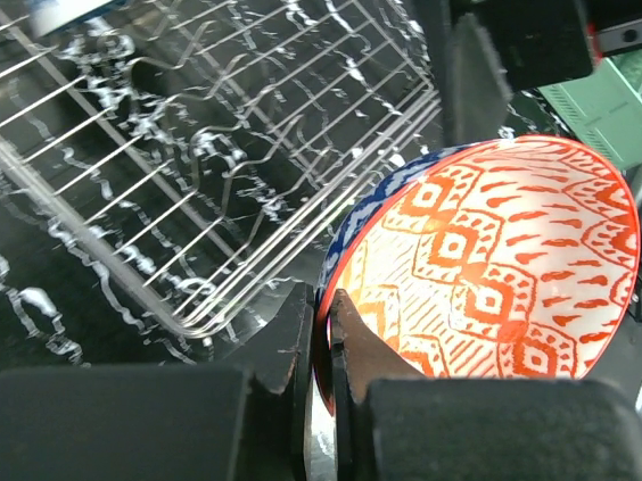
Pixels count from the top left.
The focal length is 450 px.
### Point to a dish rack, then give the depth in centimetres.
(319, 221), 42.0cm

### The bowl located at (500, 270) — depth?
17.9cm

### Could you check which is nearer to the camera, the surface at (66, 348) or the surface at (207, 76)?
the surface at (66, 348)

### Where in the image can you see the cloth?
I can't tell, because I don't see any cloth.

### the surface at (192, 325) vs the surface at (378, 32), which is further away
the surface at (378, 32)

